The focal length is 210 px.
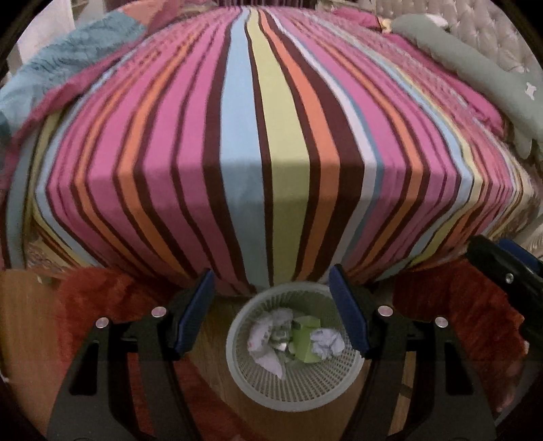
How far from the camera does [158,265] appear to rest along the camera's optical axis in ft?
0.790

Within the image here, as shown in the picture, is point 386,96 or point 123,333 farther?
point 386,96

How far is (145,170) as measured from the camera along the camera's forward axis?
14.5cm

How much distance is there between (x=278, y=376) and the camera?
367mm

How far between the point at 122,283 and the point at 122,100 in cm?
22.0

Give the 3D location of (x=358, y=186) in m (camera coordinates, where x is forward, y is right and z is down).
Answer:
(0.167, 0.075, -0.030)

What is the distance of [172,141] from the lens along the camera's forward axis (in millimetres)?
154

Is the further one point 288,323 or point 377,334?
point 288,323

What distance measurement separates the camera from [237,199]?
16.6 centimetres

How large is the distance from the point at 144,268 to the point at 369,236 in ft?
0.973

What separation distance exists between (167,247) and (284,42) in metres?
0.387

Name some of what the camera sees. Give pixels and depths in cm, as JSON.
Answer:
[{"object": "trash-filled basket", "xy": [295, 390], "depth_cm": 30.6}]

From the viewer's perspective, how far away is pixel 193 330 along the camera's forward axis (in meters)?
0.078

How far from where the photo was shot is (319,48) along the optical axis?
10.73 inches

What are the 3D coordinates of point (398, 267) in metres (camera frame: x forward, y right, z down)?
(0.338, 0.242, 0.089)

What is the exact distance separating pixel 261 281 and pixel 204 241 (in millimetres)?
135

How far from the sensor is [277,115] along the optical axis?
0.167 metres

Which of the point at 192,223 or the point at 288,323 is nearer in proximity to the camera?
the point at 192,223
